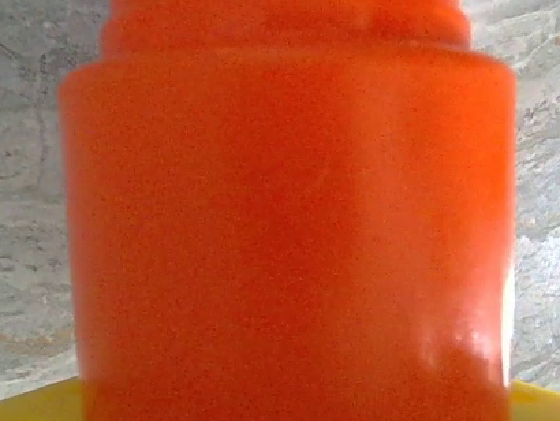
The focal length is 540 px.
Input: The point at (323, 279) and the point at (555, 275): distance? I need it in cm. Round it.
Output: About 16cm.
Input: For the point at (44, 290) and the point at (323, 279), which is farther from the camera?
Output: The point at (44, 290).
Input: What distance is the point at (508, 412) from the camera at? I need it in cm. Round it.
Output: About 7cm.
Input: What's the z-distance of the point at (491, 6) from the camera? I need it in cm. Round it.
Output: About 12cm.
Input: Can you tell how far the point at (555, 275) is from the camera? I need it in cm. Round it.
Output: About 18cm.
